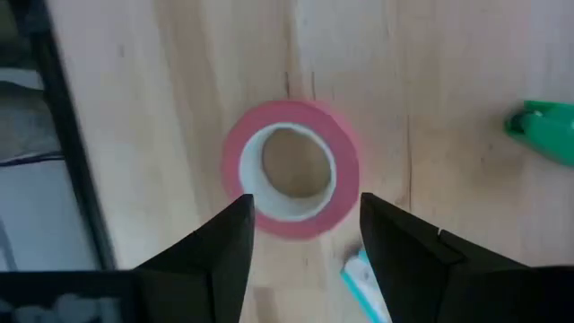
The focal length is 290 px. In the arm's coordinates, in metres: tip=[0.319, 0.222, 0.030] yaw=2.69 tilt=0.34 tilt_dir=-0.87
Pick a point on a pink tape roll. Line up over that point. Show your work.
Pink tape roll: pixel (291, 218)
Spot straight below the gripper: (318, 203)
Error right in the picture: about -0.010 m
Error up in the picture: about -0.007 m
Picture right, in the arm's axes = (cos(yaw), sin(yaw)) = (cos(2.69), sin(2.69)) = (-0.900, 0.436)
Picture up, in the arm's axes = (-sin(yaw), cos(yaw)) = (-0.436, -0.900)
Move = error right * picture right + error up * picture up = -0.010 * (-0.900, 0.436) + (-0.007) * (-0.436, -0.900) = (0.012, 0.002) m
Target = tip + move = (0.319, 0.222) + (0.012, 0.002) = (0.331, 0.224) m
Length of the move = sqrt(0.012^2 + 0.002^2) = 0.012 m
Already lined up (within 0.02 m)? 0.012 < 0.02, so yes
